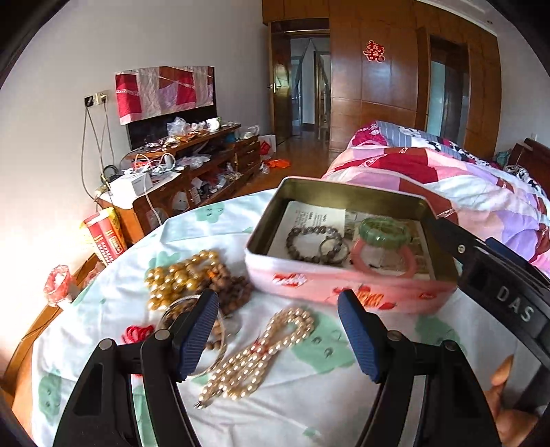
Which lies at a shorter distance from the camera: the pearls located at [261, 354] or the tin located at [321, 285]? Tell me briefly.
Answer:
It's the pearls.
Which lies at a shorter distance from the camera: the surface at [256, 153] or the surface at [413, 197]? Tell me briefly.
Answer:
It's the surface at [413, 197].
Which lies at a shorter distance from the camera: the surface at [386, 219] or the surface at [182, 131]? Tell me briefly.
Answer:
It's the surface at [386, 219].
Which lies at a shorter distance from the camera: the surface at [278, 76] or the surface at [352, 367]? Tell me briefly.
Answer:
It's the surface at [352, 367].
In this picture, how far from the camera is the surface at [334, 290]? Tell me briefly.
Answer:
I'd estimate 16.3 centimetres.
